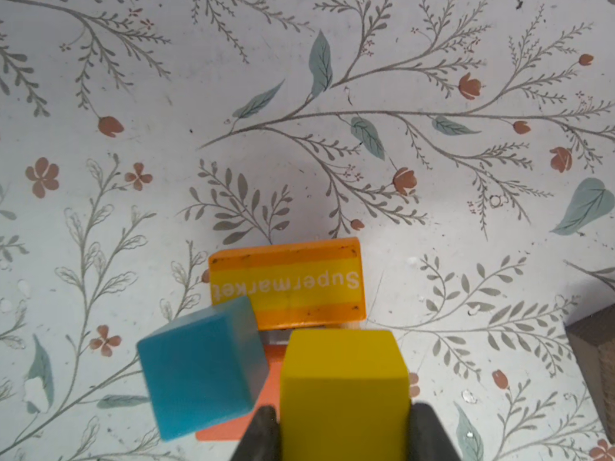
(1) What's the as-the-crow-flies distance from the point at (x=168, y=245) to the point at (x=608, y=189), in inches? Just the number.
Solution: 8.5
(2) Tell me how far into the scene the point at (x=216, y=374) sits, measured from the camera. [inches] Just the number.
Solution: 5.0
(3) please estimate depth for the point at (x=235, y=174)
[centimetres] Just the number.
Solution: 19.5
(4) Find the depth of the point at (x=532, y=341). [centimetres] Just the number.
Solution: 18.8
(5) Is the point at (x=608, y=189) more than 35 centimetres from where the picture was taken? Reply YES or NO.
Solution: NO.
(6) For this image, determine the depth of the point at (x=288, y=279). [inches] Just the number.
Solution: 6.0
